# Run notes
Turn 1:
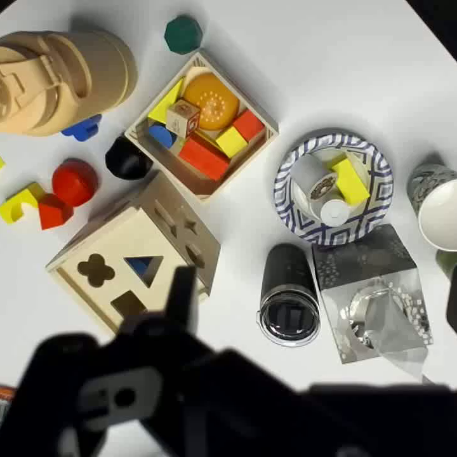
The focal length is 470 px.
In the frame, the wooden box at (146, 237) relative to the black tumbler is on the left.
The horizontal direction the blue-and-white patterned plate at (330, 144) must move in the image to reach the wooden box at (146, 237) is left.
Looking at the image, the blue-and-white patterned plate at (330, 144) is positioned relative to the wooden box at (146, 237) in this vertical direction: up.
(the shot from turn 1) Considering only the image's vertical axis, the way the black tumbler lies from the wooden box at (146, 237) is down.
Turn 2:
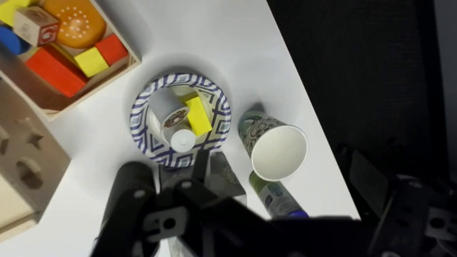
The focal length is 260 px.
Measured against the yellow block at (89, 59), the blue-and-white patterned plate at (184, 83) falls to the right in the image.
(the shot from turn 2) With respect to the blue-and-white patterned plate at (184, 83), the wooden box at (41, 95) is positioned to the left in the frame.
